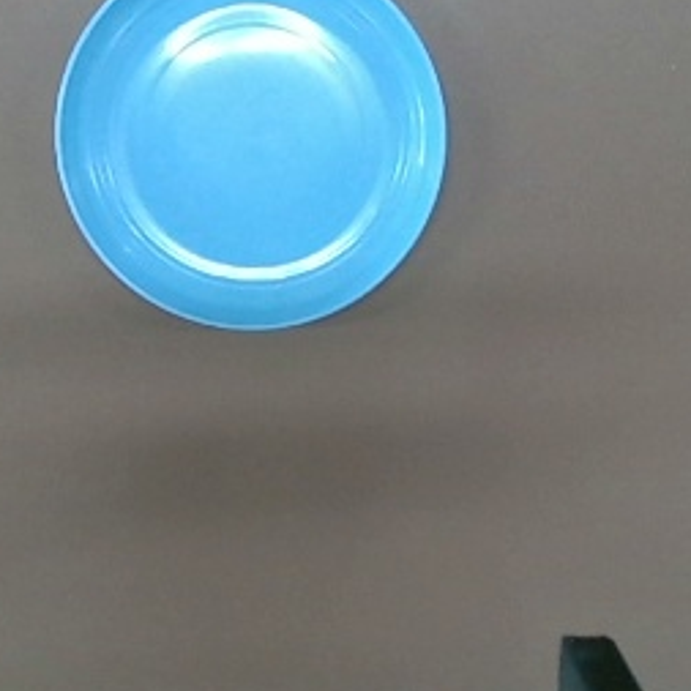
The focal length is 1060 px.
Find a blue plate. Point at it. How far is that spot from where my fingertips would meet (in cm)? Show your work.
Where the fingertips would meet: pixel (250, 660), depth ≈ 16.4 cm
Blue plate: pixel (249, 132), depth ≈ 55.4 cm
Forward = object depth - fingertip depth = 55.4 - 16.4 = 39.0 cm
Right of the fingertips ≈ -2.5 cm
Down from the fingertips ≈ -12.9 cm
Straight-line distance = √(forward² + right² + down²) = √(39.0² + (-2.5)² + (-12.9)²) = 41.2 cm
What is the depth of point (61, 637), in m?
0.605
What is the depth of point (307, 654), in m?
0.611
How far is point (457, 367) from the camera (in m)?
0.584
